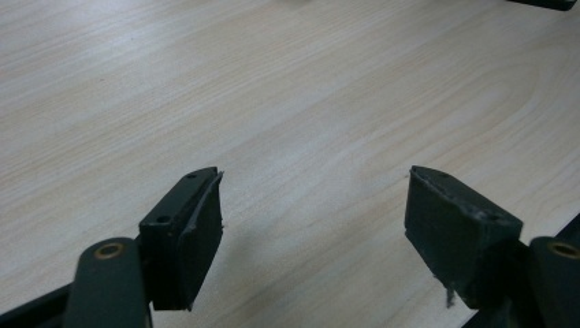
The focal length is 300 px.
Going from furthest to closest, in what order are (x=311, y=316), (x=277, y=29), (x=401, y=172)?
(x=277, y=29), (x=401, y=172), (x=311, y=316)

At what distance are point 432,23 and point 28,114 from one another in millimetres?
231

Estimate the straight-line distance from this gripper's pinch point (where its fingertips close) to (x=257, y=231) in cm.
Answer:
3.2

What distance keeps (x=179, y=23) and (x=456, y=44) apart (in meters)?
0.166

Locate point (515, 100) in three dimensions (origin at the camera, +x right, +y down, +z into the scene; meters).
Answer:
(0.121, -0.034, 0.158)

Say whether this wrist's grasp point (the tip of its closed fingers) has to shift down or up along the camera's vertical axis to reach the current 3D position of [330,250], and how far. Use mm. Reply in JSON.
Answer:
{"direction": "down", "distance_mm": 28}

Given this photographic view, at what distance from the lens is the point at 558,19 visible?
0.618 ft

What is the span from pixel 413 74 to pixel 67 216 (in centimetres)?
18.2

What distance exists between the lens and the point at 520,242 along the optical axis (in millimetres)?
64

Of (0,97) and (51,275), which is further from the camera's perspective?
(0,97)

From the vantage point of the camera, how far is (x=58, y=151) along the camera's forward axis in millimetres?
137

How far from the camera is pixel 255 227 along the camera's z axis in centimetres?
12.3

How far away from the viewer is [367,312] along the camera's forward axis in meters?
0.110

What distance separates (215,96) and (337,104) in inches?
2.48

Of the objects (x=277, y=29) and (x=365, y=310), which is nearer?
(x=365, y=310)

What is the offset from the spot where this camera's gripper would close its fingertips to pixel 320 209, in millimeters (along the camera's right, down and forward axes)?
(4, 12, 14)

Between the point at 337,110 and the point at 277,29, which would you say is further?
the point at 277,29

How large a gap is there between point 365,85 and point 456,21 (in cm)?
8.4

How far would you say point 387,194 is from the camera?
0.432 feet

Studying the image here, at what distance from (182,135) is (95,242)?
58mm

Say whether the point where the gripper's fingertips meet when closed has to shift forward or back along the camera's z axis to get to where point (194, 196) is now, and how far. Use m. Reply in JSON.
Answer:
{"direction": "back", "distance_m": 0.034}

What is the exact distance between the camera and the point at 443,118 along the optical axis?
15.2 cm

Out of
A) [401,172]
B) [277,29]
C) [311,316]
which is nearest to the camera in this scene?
[311,316]

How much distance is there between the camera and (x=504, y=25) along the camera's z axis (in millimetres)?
185

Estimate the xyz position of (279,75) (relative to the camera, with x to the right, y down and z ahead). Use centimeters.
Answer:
(-0.6, -4.8, 16.1)

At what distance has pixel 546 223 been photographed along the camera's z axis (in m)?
0.128

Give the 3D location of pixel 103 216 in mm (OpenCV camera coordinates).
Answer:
(-78, 22, 124)
